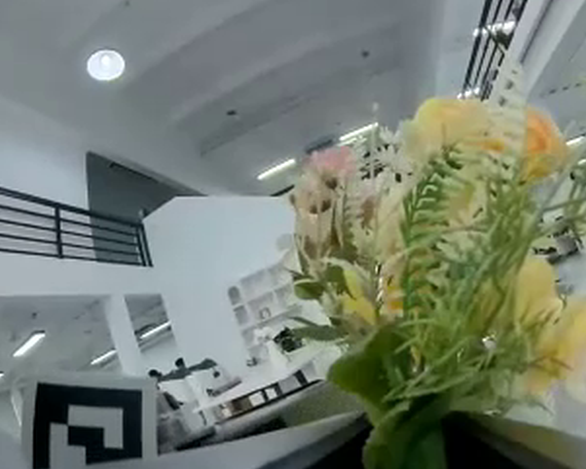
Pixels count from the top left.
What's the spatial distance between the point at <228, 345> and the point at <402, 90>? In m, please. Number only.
7.16

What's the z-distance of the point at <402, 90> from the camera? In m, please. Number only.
7.18

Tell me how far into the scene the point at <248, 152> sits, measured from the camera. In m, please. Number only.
8.17

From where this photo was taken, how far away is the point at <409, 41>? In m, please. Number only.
5.48

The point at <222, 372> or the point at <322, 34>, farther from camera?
point at <322, 34>

